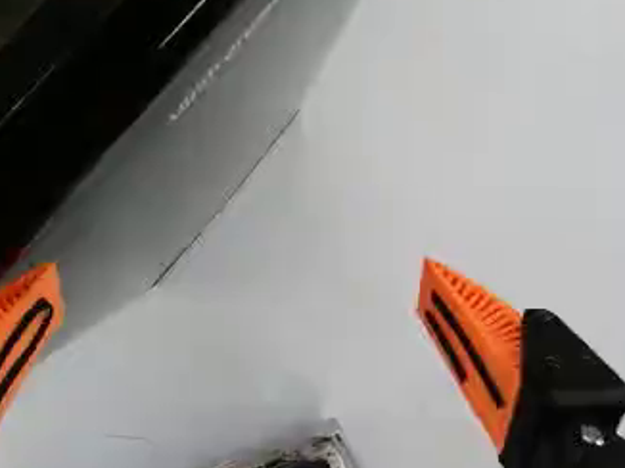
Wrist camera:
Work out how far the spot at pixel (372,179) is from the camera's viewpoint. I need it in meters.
0.953 metres
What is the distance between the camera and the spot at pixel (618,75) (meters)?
1.058 metres
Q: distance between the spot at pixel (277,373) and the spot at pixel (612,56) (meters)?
0.975 metres
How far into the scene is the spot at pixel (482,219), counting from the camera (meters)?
0.997 metres
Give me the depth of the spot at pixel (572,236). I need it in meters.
1.032 metres
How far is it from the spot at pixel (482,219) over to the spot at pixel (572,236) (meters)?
0.189 metres
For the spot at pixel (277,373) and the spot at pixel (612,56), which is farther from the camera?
the spot at pixel (612,56)
